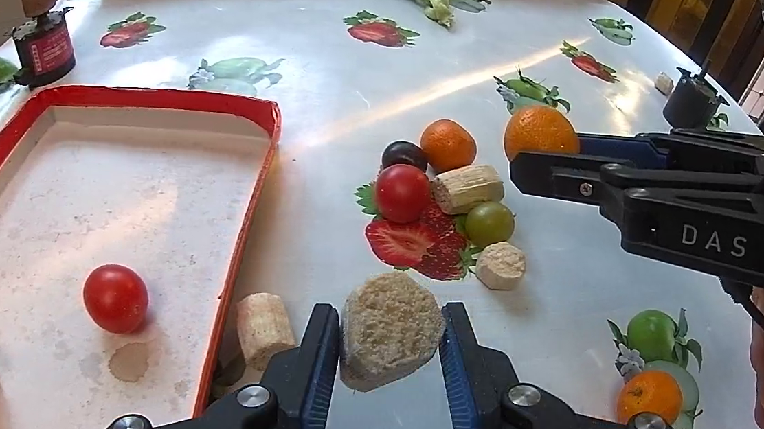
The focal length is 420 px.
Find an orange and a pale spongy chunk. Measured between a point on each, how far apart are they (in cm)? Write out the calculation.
Orange: at (448, 145), depth ≈ 25.9 cm
Pale spongy chunk: at (391, 318), depth ≈ 10.6 cm
Difference in the image plane ≈ 7.6 cm
Depth difference = 25.9 - 10.6 = 15.3 cm
Distance = √(difference in the image plane² + depth difference²) = √(7.6² + 15.3²) = 17.1 cm
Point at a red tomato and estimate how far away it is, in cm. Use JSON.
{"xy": [116, 296], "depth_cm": 15.5}
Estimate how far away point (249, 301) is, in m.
0.172
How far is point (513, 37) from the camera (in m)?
0.466
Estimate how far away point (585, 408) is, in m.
0.180
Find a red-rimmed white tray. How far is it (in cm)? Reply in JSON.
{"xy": [146, 179], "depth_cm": 23.2}
